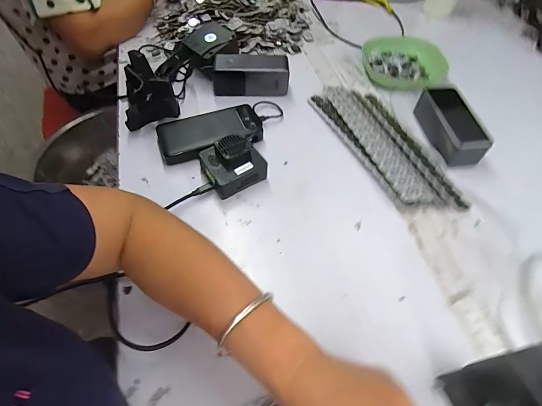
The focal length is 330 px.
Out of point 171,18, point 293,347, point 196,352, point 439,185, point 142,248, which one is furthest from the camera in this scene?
point 171,18

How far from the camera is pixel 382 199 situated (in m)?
0.47

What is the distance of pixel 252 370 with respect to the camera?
0.25 metres

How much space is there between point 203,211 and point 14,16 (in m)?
0.64

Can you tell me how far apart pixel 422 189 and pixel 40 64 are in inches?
33.39

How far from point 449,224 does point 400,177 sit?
0.283ft

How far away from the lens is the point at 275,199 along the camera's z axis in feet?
1.50

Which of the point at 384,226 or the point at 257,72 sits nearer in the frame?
the point at 384,226

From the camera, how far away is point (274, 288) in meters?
0.40

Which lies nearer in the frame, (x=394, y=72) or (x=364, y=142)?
(x=364, y=142)

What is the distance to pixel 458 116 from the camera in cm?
51.0

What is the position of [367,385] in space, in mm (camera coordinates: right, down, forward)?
(66, 126, 239)

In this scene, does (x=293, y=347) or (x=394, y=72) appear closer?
(x=293, y=347)

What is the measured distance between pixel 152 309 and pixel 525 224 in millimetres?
490

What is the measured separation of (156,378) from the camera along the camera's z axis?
0.34 meters

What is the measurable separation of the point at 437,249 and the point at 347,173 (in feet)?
0.50

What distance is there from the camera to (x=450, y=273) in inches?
16.46

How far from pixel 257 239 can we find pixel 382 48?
1.582 feet

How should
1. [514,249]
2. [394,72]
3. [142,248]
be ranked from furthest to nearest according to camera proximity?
[394,72] → [514,249] → [142,248]

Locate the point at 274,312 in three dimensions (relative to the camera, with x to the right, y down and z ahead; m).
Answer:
(0.002, 0.089, 0.275)

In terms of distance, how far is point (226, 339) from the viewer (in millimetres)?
261

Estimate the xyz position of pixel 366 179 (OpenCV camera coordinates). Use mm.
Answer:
(136, -34, 490)

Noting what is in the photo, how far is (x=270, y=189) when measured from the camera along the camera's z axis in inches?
18.59
